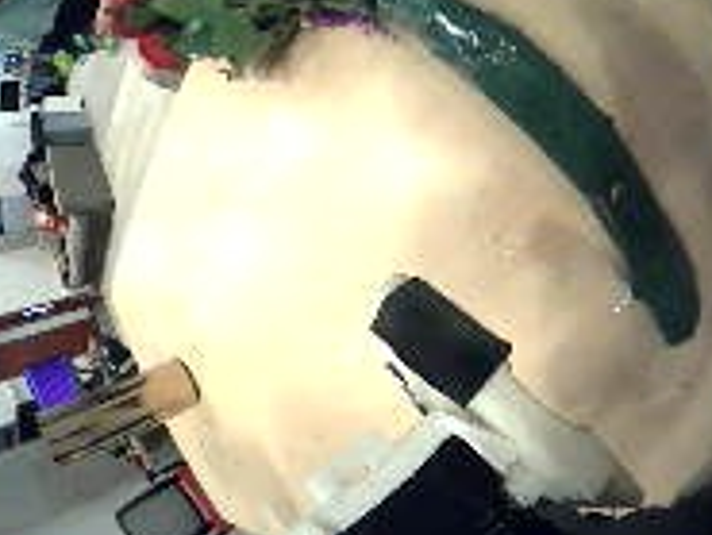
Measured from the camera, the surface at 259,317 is 0.314 m away.
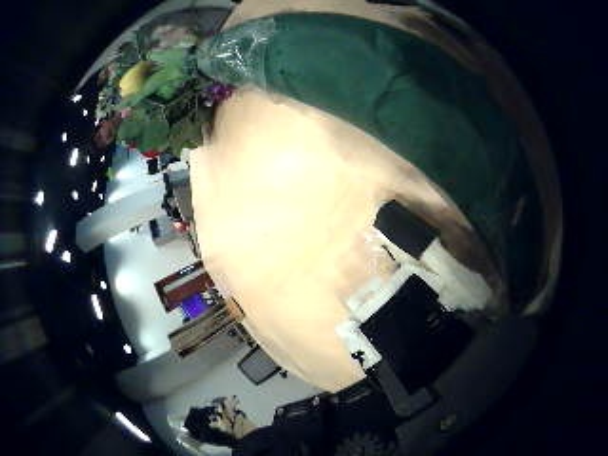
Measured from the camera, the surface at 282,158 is 0.105 m away.
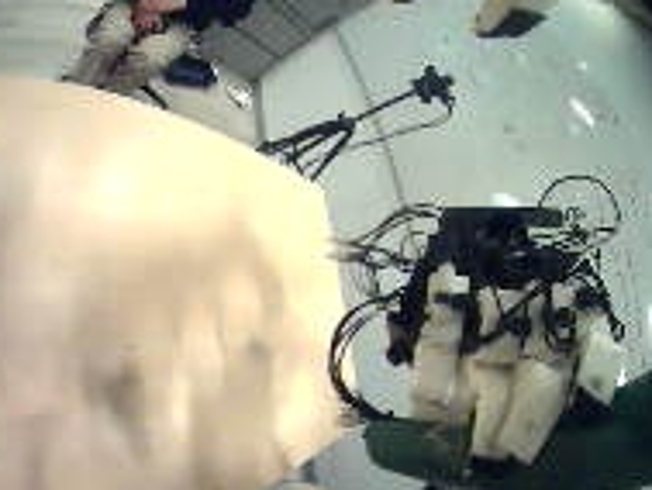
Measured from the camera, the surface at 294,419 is 0.466 m away.
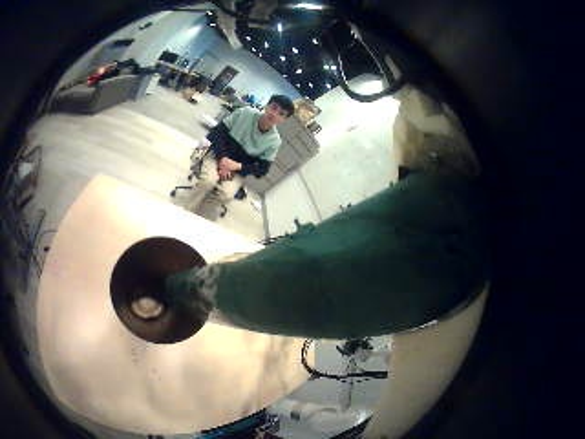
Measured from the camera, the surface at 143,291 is 0.246 m away.
